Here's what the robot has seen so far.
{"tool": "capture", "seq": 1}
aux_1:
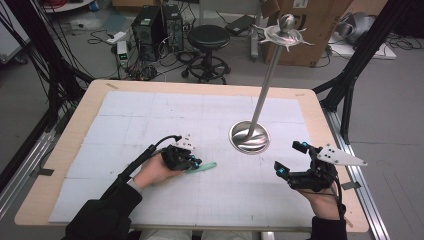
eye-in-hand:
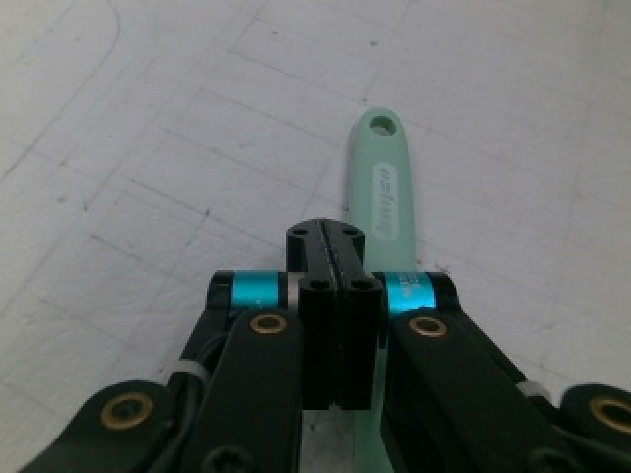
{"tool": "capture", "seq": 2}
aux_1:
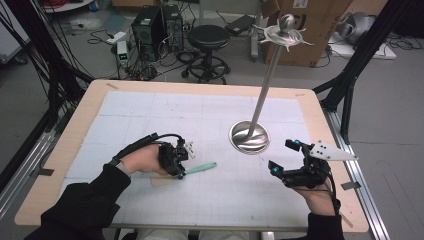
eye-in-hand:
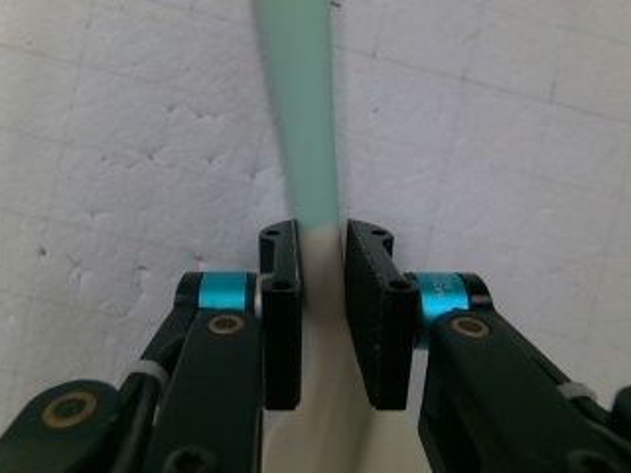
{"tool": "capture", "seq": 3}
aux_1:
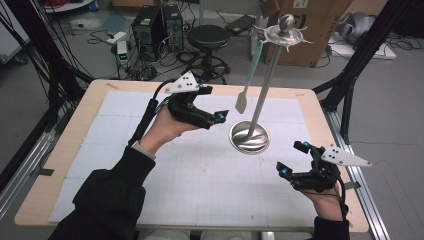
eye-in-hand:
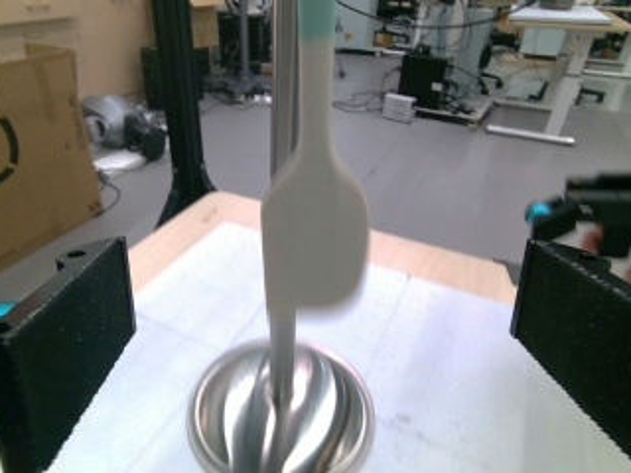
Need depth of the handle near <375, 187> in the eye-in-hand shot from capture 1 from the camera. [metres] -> 0.121 metres
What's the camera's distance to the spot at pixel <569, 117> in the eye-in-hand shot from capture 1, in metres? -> 0.152 metres
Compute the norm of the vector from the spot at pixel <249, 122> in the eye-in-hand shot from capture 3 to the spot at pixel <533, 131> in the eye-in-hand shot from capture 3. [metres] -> 2.016 metres
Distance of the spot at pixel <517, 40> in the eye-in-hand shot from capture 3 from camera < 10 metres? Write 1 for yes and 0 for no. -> 1
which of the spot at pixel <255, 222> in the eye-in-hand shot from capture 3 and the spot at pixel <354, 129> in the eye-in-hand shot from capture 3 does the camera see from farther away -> the spot at pixel <354, 129> in the eye-in-hand shot from capture 3
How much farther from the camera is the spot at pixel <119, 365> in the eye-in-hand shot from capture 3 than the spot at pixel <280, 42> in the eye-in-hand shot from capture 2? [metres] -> 0.261 metres
